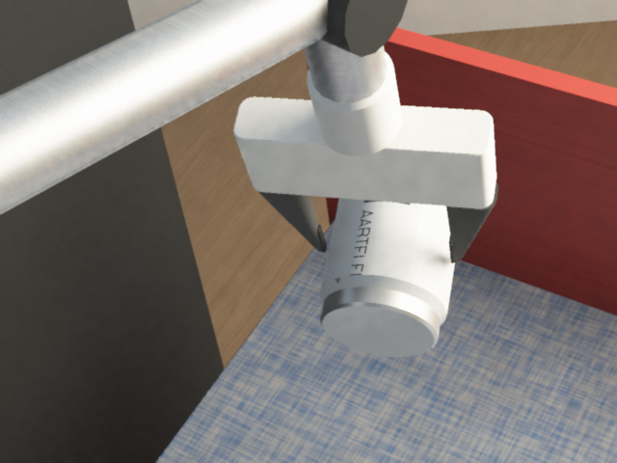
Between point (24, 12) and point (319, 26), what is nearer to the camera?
point (319, 26)

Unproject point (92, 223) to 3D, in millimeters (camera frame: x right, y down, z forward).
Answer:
(-239, -9, 1409)

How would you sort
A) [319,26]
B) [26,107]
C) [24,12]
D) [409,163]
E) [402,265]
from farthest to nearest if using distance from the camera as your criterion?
[24,12], [402,265], [409,163], [319,26], [26,107]

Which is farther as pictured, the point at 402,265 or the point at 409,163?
the point at 402,265

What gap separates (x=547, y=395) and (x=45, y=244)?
54.1cm

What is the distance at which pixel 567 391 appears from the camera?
119.3 centimetres

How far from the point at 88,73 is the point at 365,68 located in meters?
0.18

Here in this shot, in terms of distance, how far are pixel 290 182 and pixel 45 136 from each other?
28.5 cm

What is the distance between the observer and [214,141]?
2734 millimetres

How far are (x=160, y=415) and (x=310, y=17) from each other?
116.8 centimetres

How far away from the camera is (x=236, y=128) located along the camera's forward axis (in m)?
0.74

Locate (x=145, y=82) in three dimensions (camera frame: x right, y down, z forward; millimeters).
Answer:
(-68, -62, 529)

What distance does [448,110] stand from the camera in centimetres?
72.3

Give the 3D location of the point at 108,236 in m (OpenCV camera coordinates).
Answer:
(-0.227, 0.006, 1.446)

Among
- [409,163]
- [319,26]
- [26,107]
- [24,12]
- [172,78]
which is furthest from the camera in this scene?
[24,12]

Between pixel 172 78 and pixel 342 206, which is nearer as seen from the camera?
pixel 172 78

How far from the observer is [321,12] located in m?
0.60

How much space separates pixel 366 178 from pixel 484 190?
2.70 inches

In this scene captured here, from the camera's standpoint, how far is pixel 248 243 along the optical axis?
8.281 feet

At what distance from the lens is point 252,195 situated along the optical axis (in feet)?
8.57

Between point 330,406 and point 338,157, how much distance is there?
1.706 feet

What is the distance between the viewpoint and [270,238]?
2.53 m

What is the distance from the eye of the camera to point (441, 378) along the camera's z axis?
1.22 meters
